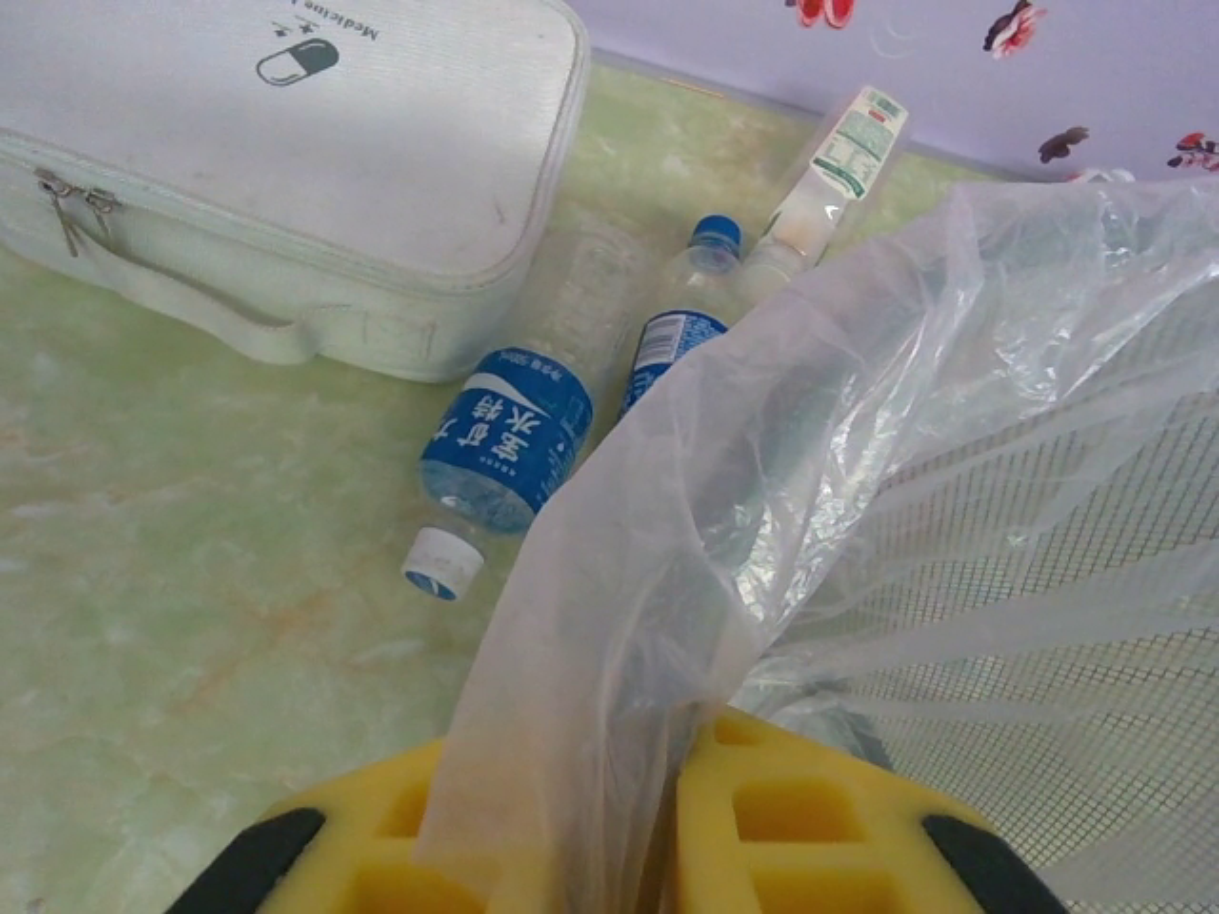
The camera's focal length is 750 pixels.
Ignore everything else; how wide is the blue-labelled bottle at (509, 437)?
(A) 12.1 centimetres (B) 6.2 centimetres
B

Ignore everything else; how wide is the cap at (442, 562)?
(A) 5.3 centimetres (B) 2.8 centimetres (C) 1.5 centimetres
B

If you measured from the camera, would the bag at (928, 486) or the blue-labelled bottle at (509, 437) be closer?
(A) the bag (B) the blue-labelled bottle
A

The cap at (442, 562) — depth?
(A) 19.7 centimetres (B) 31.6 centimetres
B

